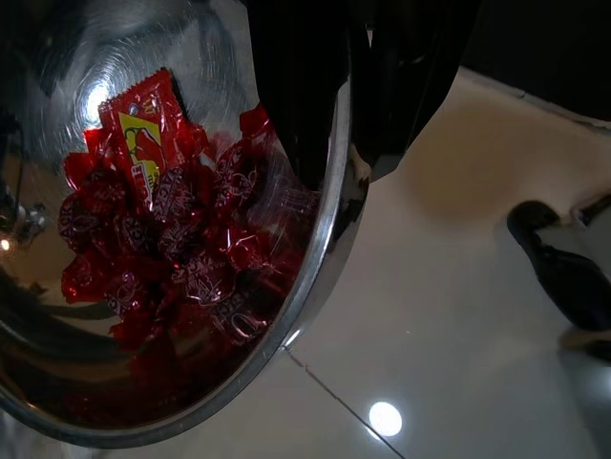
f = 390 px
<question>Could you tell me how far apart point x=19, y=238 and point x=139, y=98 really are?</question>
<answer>7.9 cm</answer>
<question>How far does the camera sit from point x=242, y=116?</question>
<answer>12.7 cm</answer>
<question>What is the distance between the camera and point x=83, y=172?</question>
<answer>15.6 cm</answer>
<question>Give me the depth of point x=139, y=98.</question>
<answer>14.6 cm</answer>
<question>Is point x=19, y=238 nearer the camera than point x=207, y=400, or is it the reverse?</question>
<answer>point x=207, y=400</answer>
